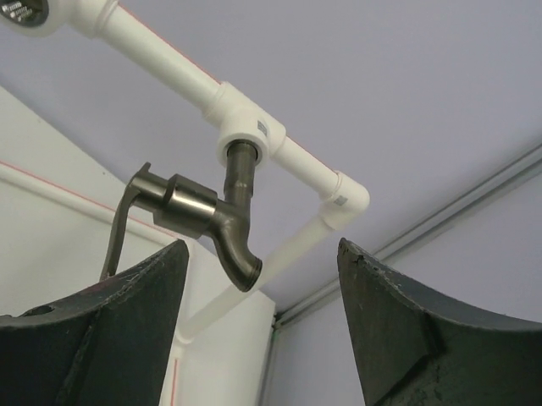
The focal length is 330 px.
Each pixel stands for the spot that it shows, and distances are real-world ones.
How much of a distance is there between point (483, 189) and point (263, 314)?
48.4 cm

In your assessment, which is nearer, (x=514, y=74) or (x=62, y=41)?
(x=514, y=74)

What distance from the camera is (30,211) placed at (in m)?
0.493

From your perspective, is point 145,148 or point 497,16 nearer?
point 497,16

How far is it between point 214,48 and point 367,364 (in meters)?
0.535

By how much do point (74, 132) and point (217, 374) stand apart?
52.5 centimetres

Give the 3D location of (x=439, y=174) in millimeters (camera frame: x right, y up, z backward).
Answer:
(291, 54, -571)

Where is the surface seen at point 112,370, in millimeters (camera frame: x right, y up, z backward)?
(-37, -38, -77)

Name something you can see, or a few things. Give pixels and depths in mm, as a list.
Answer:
- faucet (199,212): 174 mm

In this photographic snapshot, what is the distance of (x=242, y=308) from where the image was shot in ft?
2.249

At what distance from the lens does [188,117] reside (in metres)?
0.596

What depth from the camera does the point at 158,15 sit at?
0.518m

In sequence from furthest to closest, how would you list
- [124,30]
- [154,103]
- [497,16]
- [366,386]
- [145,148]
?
[145,148] → [154,103] → [497,16] → [124,30] → [366,386]

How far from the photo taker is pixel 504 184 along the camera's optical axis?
1.756ft

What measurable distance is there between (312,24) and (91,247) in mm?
487

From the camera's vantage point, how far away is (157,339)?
107 millimetres

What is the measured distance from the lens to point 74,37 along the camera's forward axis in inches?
21.86

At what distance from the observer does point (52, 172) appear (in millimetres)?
561
